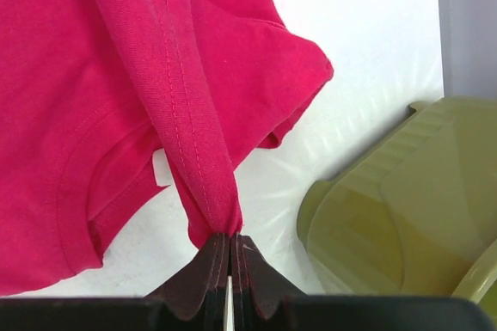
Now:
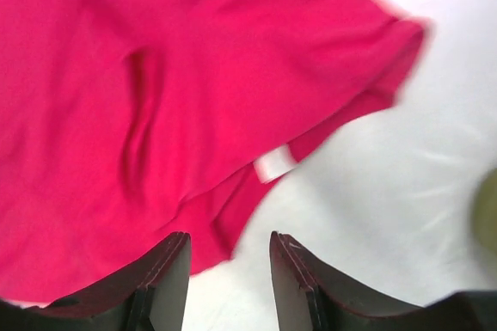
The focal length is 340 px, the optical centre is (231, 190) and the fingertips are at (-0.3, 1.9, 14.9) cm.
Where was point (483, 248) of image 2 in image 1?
[299, 241]
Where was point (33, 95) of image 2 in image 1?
out of view
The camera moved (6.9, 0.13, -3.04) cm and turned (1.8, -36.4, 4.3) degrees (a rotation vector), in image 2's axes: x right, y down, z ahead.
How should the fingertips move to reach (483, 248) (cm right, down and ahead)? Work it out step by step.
Match in image 1: (299, 241)
Lens distortion: small
Corrected for the turn = (299, 241) rotated by (-1.8, 36.4, -4.3) degrees = (614, 260)
Parallax in x = 614 - 483 = 131 px
Pixels from centre = 614 - 231 = 383 px
Depth = (focal length * move right - pixels from centre * move ahead) / parallax = (340 * 6.9 - 383 * (-3.04)) / 131 = (2346 - (-1164.32)) / 131 = 3510.32 / 131 = 26.8 cm
Right of the camera ≈ 20.2 cm
Down from the camera ≈ 4.6 cm
Offset = (right, down, depth) - fingertips = (20.2, 4.6, 26.8) - (-0.3, 1.9, 14.9) = (20.5, 2.7, 11.9) cm
Is that point where the fingertips would close? no
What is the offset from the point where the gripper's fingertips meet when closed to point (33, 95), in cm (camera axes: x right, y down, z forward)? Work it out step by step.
Match in image 1: out of view, so can't triangulate
Estimated depth ≈ 27.1 cm
Right of the camera ≈ -16.0 cm
Down from the camera ≈ -7.7 cm
Offset = (right, down, depth) - fingertips = (-16.0, -7.7, 27.1) - (-0.3, 1.9, 14.9) = (-15.7, -9.6, 12.2) cm
Is that point where the fingertips would close? no
